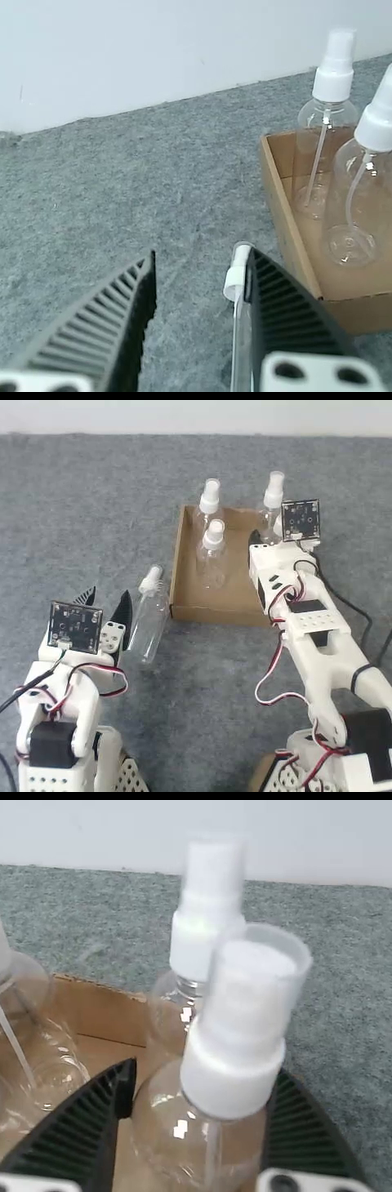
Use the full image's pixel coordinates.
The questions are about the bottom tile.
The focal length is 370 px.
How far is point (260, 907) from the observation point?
355mm

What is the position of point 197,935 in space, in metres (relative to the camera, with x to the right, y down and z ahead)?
(0.001, -0.019, 0.117)

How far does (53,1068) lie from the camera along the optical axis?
0.744 ft

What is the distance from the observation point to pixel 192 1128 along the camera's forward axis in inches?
4.05

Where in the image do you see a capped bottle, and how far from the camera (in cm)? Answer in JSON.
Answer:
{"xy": [185, 1131], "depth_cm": 10.4}

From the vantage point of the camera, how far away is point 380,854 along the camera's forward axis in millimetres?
354

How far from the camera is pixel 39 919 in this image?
1.098ft

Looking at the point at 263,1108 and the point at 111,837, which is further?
the point at 111,837

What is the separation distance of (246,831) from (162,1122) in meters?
0.316

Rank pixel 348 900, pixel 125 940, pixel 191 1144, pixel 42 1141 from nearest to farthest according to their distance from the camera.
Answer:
pixel 42 1141, pixel 191 1144, pixel 125 940, pixel 348 900

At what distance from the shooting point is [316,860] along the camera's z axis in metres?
0.364

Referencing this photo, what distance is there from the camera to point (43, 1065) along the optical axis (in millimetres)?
227

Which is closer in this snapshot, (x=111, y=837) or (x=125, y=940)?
(x=125, y=940)

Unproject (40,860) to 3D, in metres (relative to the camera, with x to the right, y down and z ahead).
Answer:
(-0.167, -0.147, 0.392)

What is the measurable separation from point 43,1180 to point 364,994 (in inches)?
10.57

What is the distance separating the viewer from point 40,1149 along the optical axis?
0.268 feet

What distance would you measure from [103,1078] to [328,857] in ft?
1.099

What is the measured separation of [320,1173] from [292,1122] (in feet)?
0.051
